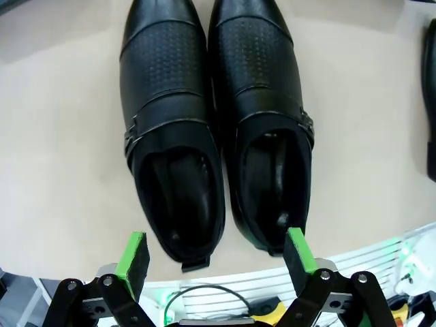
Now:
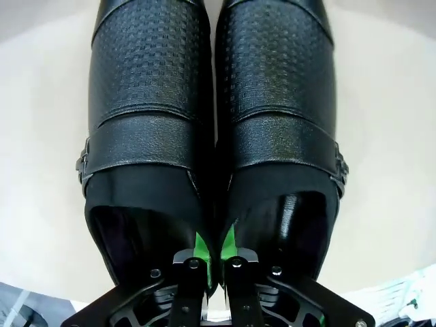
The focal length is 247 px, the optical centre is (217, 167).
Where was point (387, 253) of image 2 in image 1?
[367, 216]
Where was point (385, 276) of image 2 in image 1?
[370, 239]
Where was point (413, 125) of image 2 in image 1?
[372, 102]
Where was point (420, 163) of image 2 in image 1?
[384, 133]
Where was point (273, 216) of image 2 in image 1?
[259, 159]
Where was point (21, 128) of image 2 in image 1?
[52, 122]
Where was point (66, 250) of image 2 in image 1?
[89, 228]
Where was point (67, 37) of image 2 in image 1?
[93, 47]
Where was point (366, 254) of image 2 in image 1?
[347, 216]
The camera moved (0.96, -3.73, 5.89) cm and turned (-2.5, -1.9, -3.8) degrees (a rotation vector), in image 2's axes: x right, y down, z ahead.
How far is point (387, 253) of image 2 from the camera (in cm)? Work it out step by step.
Match in image 1: (367, 216)
Lens distortion: too large to triangulate
Depth ≈ 25.0 cm
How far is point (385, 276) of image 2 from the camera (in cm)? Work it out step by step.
Match in image 1: (370, 239)
Lens distortion: too large to triangulate
Depth ≈ 26.6 cm
